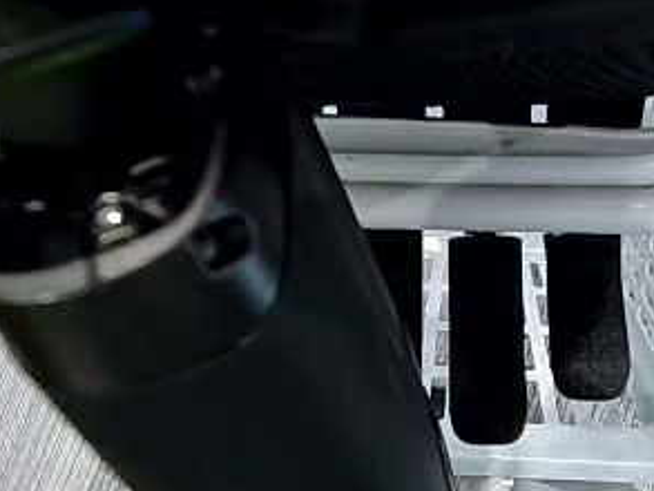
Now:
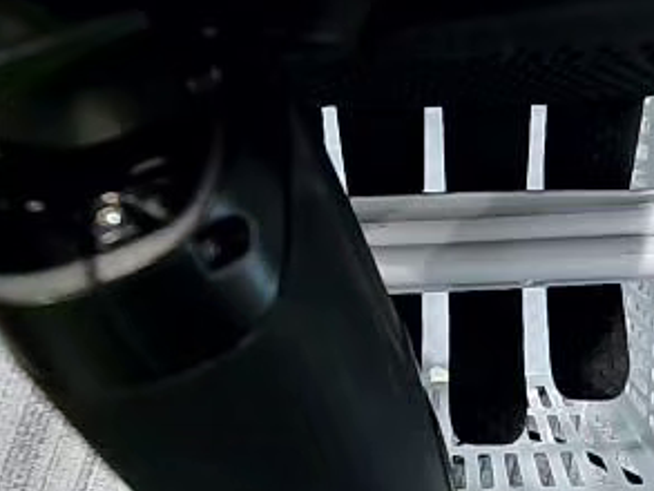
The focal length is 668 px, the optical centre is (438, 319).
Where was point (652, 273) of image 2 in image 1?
moved
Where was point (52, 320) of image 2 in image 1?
on the gripper
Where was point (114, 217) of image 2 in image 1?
on the gripper
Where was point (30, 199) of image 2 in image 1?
on the gripper
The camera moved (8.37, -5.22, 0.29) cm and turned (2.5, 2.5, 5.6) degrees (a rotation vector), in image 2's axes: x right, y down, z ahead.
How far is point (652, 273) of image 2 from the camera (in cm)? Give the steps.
In image 1: it moved, so can't triangulate
Estimated depth ≈ 10.7 cm
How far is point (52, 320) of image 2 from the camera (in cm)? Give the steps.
In image 1: it moves with the camera, so can't triangulate
Estimated depth ≈ 5.0 cm
